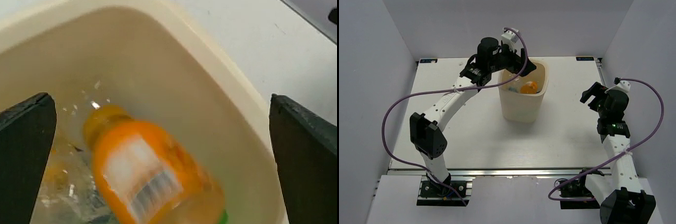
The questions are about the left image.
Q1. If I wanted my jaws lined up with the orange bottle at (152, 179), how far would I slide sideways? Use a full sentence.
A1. Relative to the jaws, the side-to-side position of the orange bottle at (152, 179) is 0.009m left.

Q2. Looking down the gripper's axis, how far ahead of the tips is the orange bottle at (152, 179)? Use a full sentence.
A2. The remaining forward travel before the fingers are even with the orange bottle at (152, 179) is 0.018m.

